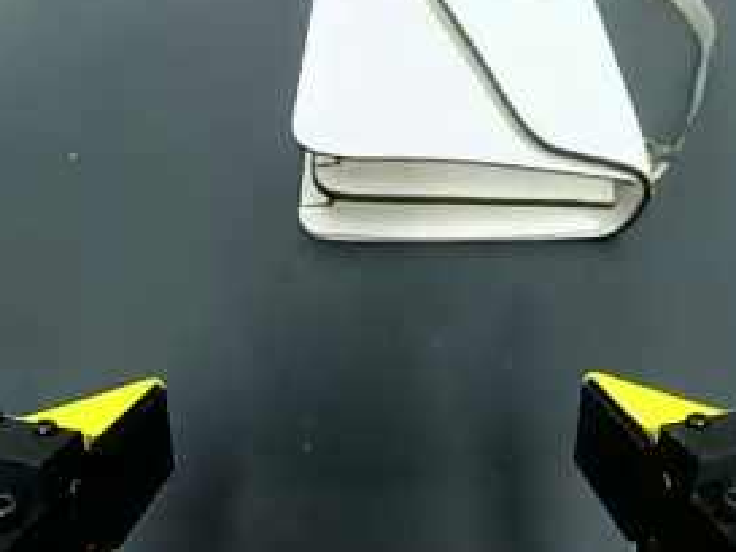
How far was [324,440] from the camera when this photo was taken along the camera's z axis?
19.9cm

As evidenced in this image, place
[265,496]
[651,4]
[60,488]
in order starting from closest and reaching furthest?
1. [60,488]
2. [265,496]
3. [651,4]

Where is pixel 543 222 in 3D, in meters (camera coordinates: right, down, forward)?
(0.072, -0.021, 0.226)

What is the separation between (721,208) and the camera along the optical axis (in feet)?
0.794

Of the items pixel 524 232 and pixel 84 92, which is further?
pixel 84 92

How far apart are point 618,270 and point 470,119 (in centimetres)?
9.9

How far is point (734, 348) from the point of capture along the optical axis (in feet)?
0.698

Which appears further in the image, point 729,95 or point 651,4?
point 651,4

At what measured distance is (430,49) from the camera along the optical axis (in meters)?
0.199

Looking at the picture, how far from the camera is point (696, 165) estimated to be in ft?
0.830

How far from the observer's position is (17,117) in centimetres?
25.6

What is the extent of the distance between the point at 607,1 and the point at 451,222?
203mm

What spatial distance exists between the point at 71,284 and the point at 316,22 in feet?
0.486

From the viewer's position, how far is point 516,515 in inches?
7.40

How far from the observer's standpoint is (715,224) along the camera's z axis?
0.239 metres

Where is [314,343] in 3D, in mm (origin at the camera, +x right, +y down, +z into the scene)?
(-20, 26, 213)

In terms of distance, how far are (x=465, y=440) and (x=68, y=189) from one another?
7.95 inches

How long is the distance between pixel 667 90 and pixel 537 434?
204 millimetres

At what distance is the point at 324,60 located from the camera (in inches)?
7.60

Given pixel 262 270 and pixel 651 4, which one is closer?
pixel 262 270

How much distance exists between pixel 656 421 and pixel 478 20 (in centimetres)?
16.8

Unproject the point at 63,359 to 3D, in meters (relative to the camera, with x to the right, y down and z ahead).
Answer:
(-0.121, 0.038, 0.206)

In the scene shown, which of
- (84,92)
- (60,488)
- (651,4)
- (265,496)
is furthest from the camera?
(651,4)
